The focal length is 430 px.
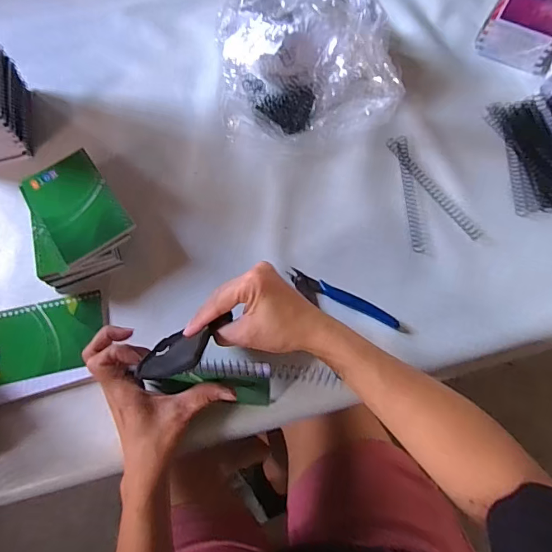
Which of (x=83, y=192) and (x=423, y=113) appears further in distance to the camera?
(x=423, y=113)

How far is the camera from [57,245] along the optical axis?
0.43 meters

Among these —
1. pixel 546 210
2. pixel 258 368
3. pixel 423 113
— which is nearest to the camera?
pixel 258 368

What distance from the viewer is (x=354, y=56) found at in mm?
500

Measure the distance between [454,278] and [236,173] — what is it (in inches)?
10.99

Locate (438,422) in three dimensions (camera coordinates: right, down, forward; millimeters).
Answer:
(123, 110, 353)

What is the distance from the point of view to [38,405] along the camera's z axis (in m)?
0.42

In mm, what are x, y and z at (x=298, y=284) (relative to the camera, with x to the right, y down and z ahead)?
(24, 8, 474)

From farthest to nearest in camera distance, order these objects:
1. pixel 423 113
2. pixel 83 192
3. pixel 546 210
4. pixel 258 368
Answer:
pixel 423 113
pixel 546 210
pixel 83 192
pixel 258 368

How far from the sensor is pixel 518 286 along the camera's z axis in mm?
484

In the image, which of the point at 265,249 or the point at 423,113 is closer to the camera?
the point at 265,249

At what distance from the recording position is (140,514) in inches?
14.34

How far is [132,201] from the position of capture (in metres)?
0.51

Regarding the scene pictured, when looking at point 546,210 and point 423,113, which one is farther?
point 423,113

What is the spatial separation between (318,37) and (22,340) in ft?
1.63

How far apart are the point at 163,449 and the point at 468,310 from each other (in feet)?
1.07

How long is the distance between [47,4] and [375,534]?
2.917 ft

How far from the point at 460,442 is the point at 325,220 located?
0.859ft

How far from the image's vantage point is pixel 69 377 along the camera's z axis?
0.43m

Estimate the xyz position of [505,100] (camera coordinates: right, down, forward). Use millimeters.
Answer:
(300, -232, 564)

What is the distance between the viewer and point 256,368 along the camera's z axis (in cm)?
36.6

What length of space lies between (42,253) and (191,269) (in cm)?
15.9

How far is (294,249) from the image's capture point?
49.7 cm
